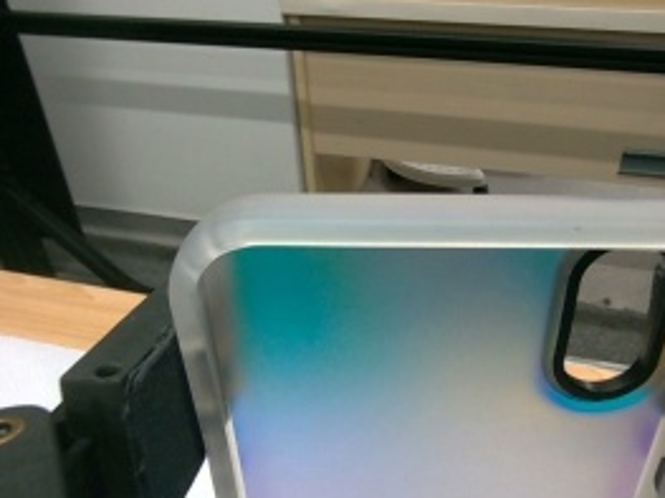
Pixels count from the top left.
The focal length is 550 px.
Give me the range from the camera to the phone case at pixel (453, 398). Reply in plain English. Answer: Estimated at 74 millimetres.
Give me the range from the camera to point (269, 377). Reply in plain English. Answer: Depth: 74 millimetres.
